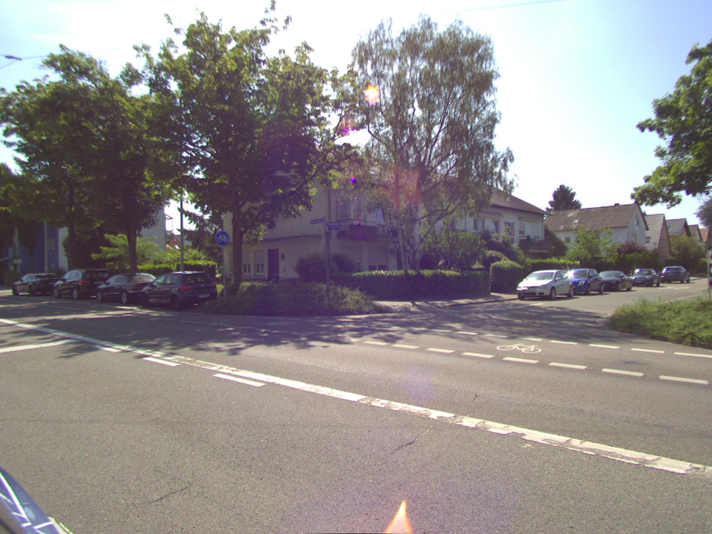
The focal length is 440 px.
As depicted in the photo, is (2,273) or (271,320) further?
(2,273)

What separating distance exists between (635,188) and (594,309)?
189 inches

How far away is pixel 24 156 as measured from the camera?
30607mm

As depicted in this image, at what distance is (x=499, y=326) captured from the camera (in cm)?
1146

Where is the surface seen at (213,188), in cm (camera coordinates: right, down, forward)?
(-534, -288, 1672)

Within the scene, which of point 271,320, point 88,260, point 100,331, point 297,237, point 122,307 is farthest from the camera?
point 88,260

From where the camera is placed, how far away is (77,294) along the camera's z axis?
77.9ft

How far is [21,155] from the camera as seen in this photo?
3236 centimetres

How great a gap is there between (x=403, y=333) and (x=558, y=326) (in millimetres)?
4458

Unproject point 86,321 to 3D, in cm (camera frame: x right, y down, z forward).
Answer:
(-812, 160, 1342)

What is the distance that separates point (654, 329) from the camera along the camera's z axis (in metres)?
9.77

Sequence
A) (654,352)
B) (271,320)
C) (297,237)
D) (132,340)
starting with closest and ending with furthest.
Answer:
1. (654,352)
2. (132,340)
3. (271,320)
4. (297,237)

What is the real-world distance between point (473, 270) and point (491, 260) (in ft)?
4.34

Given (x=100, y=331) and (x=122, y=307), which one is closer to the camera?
(x=100, y=331)

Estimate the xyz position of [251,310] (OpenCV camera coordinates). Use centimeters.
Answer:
(-371, 149, 1579)

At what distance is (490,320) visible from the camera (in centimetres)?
1303

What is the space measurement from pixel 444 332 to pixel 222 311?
30.2 feet

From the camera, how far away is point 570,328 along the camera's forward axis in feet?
37.0

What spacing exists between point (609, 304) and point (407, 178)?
34.0ft

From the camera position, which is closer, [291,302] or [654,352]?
[654,352]

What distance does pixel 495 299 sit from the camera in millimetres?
22304

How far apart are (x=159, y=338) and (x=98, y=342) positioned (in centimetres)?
114

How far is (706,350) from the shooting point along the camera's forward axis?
7912 mm
